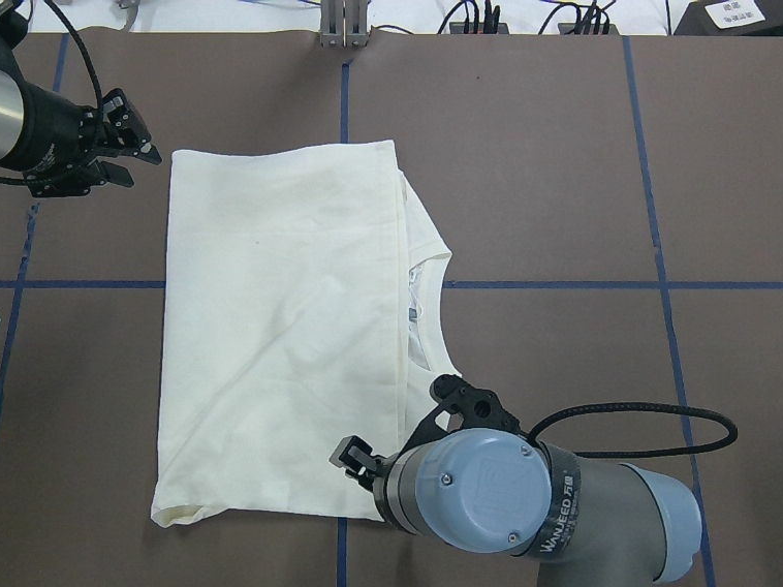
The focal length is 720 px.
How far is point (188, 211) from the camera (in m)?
0.914
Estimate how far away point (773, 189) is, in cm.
95.9
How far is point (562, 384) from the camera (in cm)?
85.7
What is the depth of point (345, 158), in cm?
94.6
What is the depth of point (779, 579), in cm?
78.6
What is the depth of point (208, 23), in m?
1.192
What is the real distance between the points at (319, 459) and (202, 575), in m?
0.176
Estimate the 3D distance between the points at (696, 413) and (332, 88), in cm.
64.2
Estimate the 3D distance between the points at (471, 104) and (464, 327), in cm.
33.5
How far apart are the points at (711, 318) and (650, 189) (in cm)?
19.3
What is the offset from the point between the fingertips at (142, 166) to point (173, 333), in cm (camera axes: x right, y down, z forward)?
0.8, 17.0, 9.5
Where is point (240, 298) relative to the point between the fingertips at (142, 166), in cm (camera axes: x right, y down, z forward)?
8.3, 12.6, 12.4
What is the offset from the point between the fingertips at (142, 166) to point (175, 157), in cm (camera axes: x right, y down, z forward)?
-1.5, -6.7, 19.2
